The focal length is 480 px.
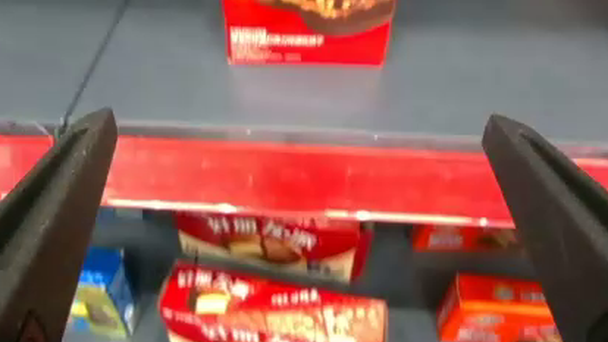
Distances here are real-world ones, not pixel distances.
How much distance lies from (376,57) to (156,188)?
0.15m

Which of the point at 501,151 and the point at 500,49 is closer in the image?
the point at 501,151

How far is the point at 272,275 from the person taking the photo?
2.059ft

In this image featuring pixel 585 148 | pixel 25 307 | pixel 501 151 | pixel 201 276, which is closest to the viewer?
pixel 25 307

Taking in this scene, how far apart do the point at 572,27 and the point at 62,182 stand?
33.7cm

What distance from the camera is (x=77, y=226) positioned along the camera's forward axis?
96mm

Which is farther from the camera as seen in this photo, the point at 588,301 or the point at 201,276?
the point at 201,276

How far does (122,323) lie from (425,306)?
349 mm

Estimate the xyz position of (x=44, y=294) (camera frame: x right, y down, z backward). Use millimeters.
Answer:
(-44, 21, -81)

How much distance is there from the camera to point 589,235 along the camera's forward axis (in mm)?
88

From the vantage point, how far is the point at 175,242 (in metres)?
0.62

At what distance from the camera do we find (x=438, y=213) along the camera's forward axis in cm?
26.9

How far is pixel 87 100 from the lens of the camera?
0.865 ft

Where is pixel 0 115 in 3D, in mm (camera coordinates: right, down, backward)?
(-166, -31, -254)

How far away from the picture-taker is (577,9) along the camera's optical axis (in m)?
0.34

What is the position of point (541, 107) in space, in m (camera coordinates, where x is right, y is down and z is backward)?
(0.130, -0.035, -0.271)

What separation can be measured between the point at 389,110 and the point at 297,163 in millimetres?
60

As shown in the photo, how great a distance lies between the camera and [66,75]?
27.7 cm

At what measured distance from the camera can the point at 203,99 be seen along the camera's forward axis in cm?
26.7

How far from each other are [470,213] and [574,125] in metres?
0.07

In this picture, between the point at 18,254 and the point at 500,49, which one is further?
the point at 500,49

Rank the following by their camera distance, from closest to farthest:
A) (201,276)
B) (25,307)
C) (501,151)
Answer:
1. (25,307)
2. (501,151)
3. (201,276)

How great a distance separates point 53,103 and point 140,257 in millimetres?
381
